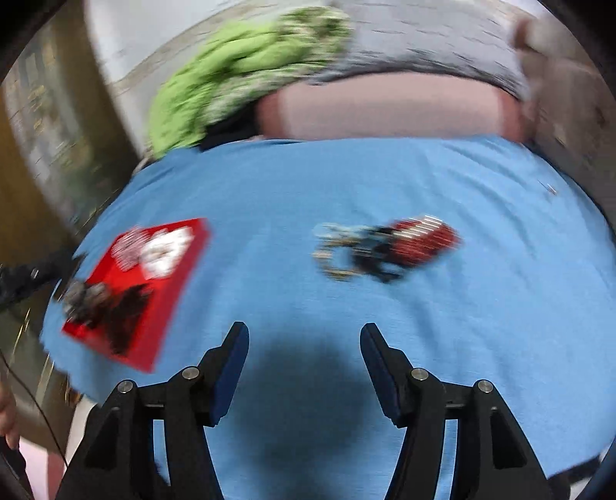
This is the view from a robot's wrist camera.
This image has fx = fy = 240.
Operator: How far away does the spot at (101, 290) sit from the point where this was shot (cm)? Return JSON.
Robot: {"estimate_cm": 26.4}
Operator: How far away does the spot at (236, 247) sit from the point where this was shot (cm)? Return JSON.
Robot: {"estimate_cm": 31.5}
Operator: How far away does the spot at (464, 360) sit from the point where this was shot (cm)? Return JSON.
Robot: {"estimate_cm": 15.2}
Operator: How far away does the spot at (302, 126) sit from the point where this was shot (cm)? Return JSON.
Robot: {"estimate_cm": 57.2}
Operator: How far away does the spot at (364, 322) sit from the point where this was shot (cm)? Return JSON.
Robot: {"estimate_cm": 20.4}
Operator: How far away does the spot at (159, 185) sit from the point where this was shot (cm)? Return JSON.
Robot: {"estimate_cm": 57.1}
